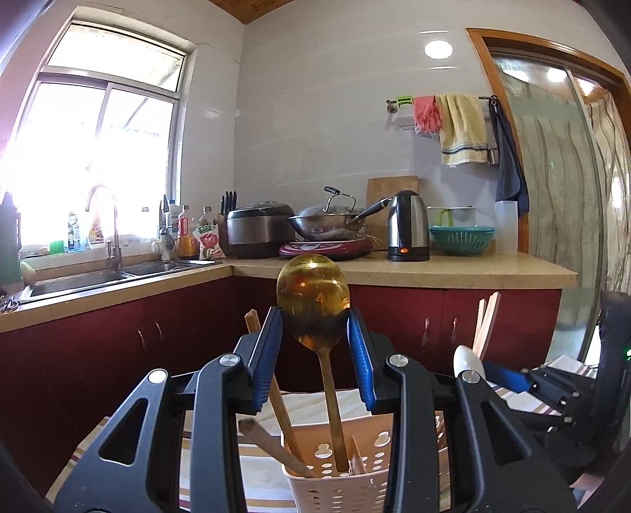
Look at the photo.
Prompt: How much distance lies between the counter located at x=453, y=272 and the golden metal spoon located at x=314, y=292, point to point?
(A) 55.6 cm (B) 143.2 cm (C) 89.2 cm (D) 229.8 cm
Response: A

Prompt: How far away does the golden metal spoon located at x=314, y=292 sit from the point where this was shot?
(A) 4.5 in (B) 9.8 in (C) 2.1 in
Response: A

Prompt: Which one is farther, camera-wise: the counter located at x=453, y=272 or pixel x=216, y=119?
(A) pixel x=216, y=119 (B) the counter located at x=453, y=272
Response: A

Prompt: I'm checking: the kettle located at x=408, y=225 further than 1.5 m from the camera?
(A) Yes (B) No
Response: B

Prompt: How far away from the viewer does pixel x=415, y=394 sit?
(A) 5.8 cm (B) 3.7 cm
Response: A

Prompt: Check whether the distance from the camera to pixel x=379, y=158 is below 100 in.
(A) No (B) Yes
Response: B

